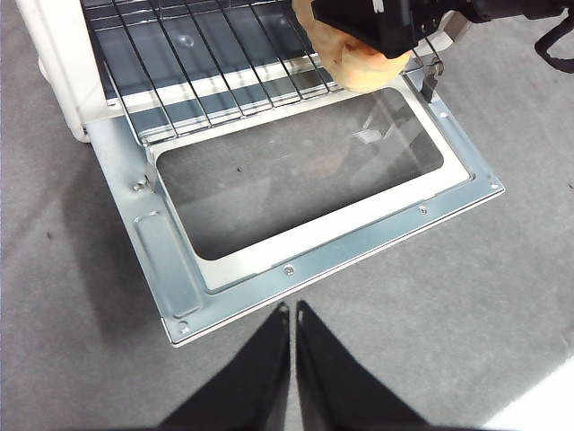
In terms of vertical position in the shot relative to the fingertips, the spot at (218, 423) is further down.
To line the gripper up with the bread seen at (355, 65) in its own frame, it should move 0.04 metres right and 0.07 metres up.
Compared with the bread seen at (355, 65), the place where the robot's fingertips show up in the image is lower.
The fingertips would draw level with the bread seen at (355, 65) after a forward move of 0.17 metres.
